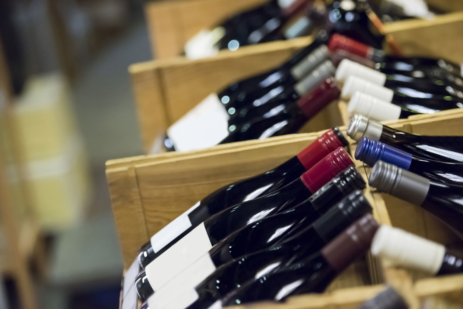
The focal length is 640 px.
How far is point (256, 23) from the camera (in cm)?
125.8
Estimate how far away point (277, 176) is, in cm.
77.4
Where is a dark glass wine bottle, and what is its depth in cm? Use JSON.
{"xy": [241, 219], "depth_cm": 73.3}
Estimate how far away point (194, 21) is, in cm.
135.2
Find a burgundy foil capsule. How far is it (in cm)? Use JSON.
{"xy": [350, 243], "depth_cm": 57.2}
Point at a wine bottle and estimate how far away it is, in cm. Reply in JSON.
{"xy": [244, 191], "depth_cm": 77.6}
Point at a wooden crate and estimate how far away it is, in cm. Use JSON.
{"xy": [204, 79], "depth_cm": 104.8}
